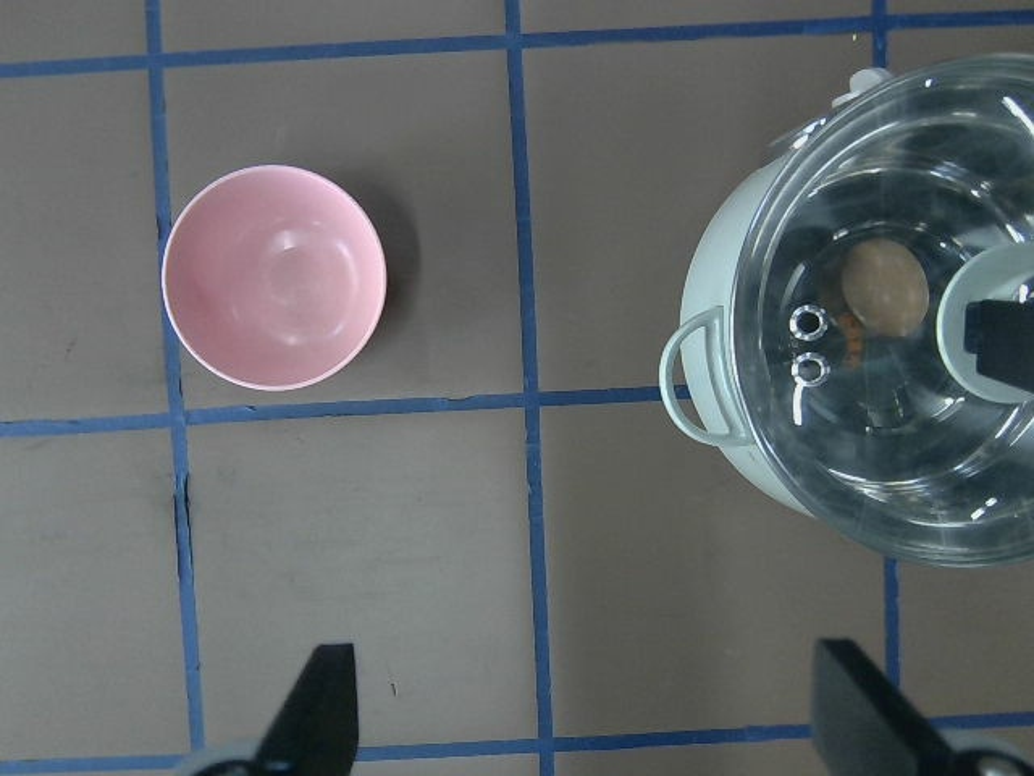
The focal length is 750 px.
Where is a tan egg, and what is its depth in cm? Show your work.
Pixel: (884, 286)
Endpoints: (884, 240), (884, 335)
Apparent size = 335 - 240 = 95 px
Real size: about 5.5 cm
Depth = focal length * real size / apparent size = 750 * 5.5 / 95 = 43.4 cm
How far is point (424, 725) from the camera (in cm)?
51.3
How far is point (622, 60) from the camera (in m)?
0.496
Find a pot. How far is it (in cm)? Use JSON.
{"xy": [857, 319], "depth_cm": 43.5}
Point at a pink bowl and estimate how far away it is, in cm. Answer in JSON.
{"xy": [275, 278], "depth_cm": 49.6}
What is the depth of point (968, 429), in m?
0.443
